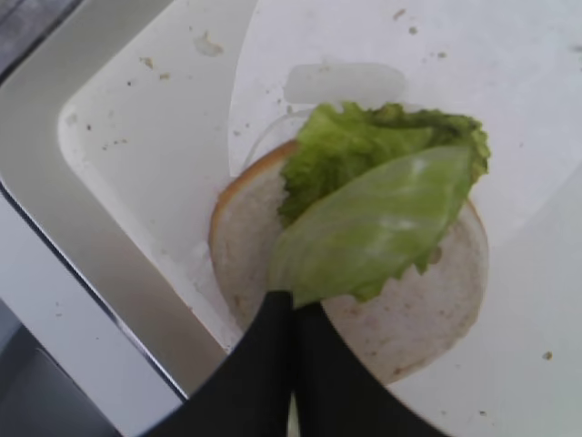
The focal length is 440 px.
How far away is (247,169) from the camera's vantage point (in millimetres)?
152

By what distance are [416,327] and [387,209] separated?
0.200ft

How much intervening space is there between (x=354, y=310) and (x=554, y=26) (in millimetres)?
111

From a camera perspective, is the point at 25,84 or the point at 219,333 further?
the point at 219,333

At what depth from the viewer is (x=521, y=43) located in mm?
140

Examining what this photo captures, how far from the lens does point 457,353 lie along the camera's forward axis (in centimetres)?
16.9

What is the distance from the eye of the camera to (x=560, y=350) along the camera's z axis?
0.164 m

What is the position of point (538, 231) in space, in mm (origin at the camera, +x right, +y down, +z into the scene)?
(84, 9, 154)

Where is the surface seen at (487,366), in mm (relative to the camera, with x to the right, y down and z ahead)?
(73, 61, 169)

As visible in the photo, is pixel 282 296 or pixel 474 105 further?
pixel 474 105

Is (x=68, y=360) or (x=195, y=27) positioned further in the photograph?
(x=68, y=360)

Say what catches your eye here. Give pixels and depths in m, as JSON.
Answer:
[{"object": "tray", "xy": [101, 247], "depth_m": 0.164}, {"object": "light green lettuce leaf", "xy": [382, 219], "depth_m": 0.112}]

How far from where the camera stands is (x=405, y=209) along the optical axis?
0.113 m

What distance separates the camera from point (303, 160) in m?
0.139

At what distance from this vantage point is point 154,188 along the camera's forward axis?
16.8 cm

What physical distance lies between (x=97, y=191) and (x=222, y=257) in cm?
5.7

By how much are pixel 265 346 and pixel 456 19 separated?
11.6 cm

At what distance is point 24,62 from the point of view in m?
0.139
